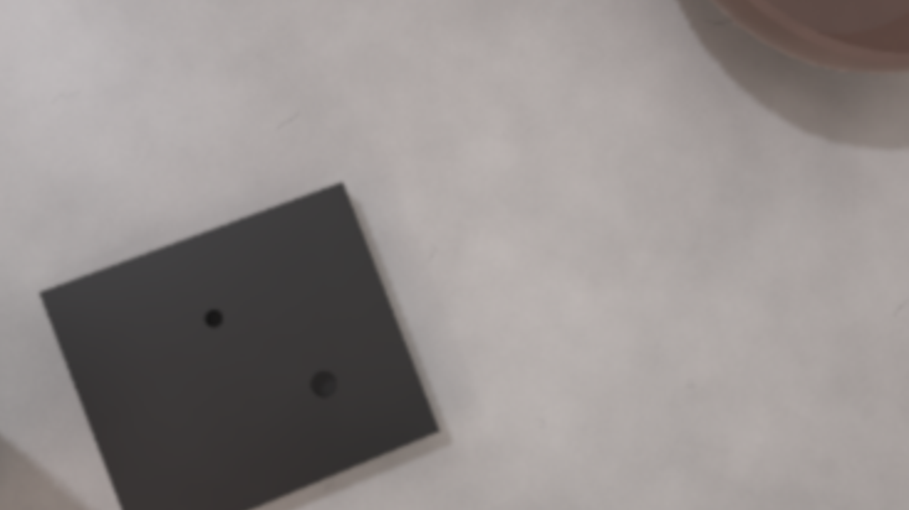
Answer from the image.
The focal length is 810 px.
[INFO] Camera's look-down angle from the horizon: 81°
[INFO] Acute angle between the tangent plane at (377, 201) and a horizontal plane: 0°
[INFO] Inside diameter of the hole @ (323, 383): 7 mm
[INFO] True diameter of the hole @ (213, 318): 5 mm
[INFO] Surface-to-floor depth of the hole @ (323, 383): 6 mm
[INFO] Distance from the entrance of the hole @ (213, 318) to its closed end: 10 mm
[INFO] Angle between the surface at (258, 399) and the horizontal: 0°
